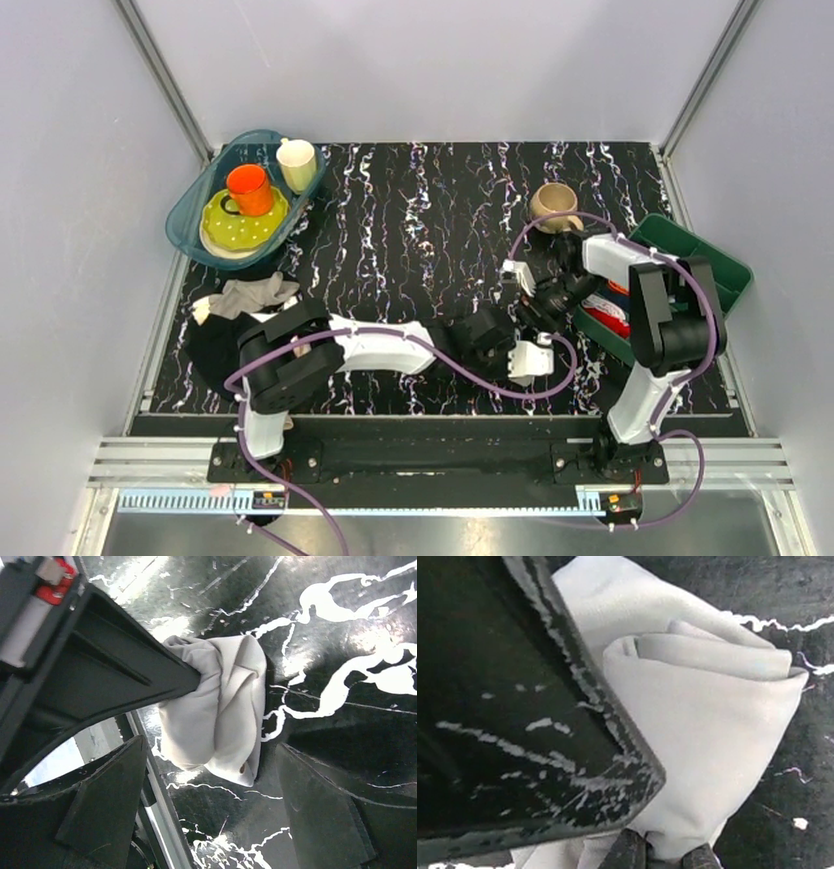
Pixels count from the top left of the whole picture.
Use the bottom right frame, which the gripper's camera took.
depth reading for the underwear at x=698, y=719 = 12.1 cm.
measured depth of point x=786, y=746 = 14.7 cm.
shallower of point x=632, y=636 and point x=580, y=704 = Point x=580, y=704.
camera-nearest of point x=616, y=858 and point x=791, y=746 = Point x=616, y=858.
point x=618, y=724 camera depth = 8.3 cm.
